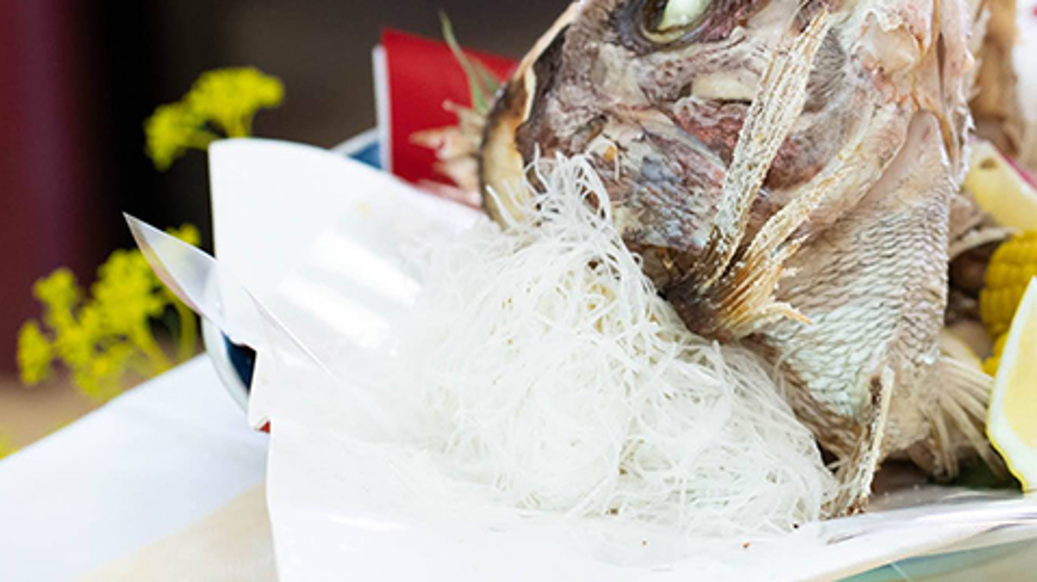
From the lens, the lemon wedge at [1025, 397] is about 0.726m away.
